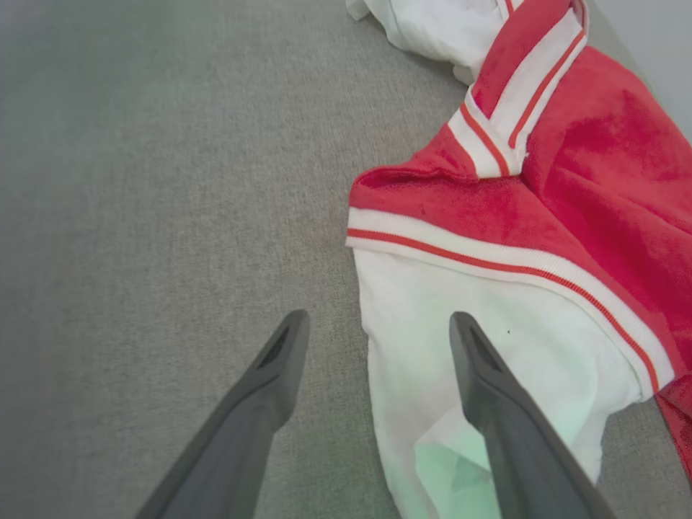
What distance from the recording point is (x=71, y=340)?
0.154 m

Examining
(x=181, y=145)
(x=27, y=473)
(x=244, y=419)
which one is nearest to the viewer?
(x=244, y=419)

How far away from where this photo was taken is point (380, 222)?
0.506 feet

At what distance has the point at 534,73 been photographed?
171 mm

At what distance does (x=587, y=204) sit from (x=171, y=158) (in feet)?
0.656

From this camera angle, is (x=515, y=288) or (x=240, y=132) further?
(x=240, y=132)

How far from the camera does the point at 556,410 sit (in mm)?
113

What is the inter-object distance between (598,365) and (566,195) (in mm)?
78

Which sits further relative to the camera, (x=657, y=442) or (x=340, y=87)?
(x=340, y=87)

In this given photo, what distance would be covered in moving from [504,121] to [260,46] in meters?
0.150

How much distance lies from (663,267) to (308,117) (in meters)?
0.180

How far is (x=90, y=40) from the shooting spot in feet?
0.723

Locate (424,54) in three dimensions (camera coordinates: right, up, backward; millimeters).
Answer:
(49, 126, -216)

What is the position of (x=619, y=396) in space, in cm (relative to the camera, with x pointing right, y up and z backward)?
(10.2, -5.1, -12.5)

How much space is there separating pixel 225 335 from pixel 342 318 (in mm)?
49

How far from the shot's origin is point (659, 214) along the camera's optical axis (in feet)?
0.492

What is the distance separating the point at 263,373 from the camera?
0.278ft

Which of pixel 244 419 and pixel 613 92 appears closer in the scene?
pixel 244 419

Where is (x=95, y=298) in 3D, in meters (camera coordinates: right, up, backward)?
(-0.108, -0.017, -0.160)

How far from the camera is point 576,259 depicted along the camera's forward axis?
0.136 m

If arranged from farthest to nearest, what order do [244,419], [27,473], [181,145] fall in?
[181,145], [27,473], [244,419]

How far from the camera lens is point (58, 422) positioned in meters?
0.142

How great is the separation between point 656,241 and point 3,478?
269mm
